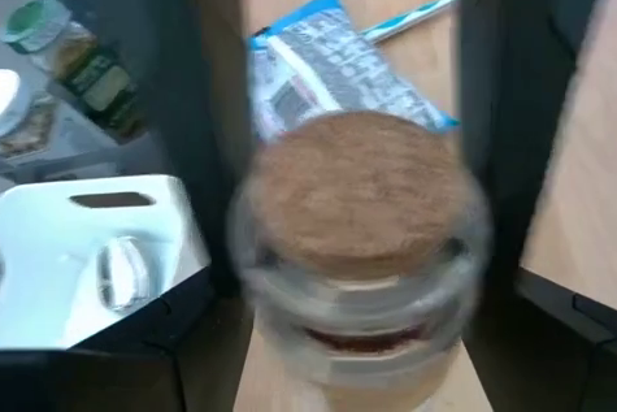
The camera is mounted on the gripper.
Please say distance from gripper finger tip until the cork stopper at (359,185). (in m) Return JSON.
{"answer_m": 0.053}

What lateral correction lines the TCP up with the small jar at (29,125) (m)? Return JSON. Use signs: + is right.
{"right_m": -0.183}

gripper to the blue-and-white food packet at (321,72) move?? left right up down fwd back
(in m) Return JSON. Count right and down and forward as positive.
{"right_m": -0.002, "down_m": -0.030, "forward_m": 0.182}

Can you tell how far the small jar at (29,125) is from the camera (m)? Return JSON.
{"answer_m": 0.257}

